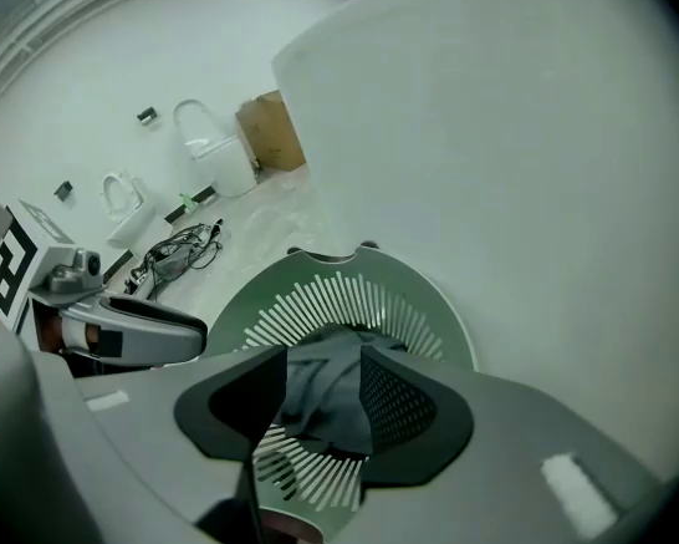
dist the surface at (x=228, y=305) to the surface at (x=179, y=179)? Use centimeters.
206.8cm

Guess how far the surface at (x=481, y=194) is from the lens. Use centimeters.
10.7cm

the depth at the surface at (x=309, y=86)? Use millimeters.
144mm

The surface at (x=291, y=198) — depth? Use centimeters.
107.6cm

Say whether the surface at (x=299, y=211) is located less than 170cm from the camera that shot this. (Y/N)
Y

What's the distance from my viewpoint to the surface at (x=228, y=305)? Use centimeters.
25.5cm

